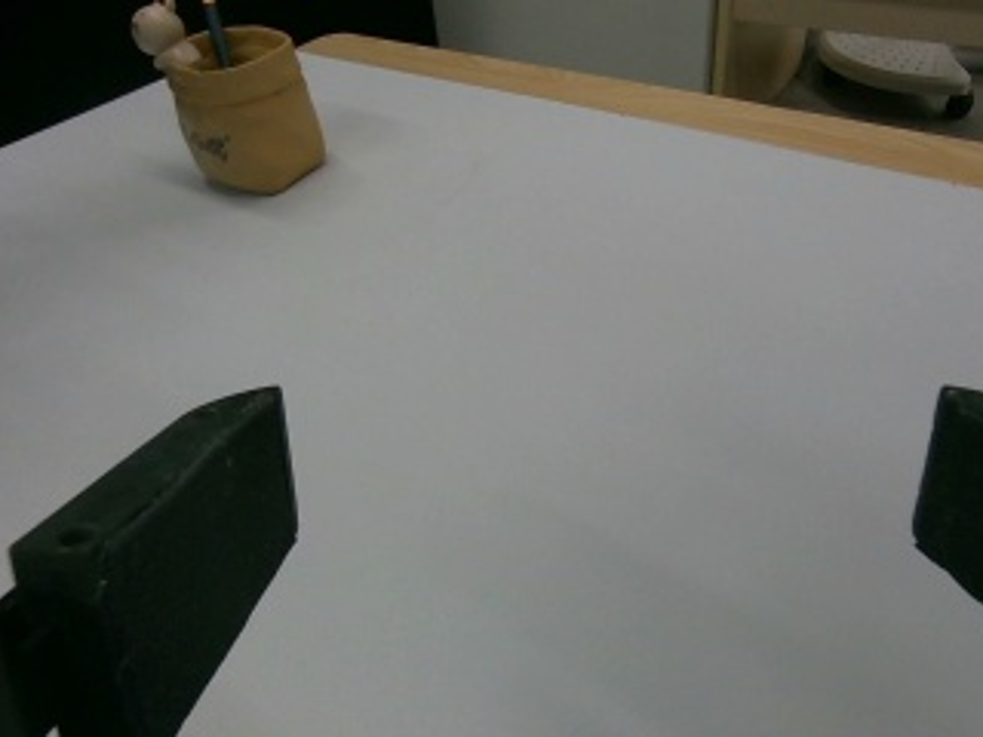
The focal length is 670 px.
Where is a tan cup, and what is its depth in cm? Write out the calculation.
Location: (253, 130)
Edge pixels: (182, 132), (304, 90)
Span in the image = √((304 − 182)² + (132 − 90)²) = 129 px
Actual span ≈ 7.6 cm
Depth = focal length × actual span / span in the image = 670 × 7.6 / 129 = 39.5 cm
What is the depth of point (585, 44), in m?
1.516
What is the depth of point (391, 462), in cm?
24.9
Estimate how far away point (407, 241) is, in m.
0.358
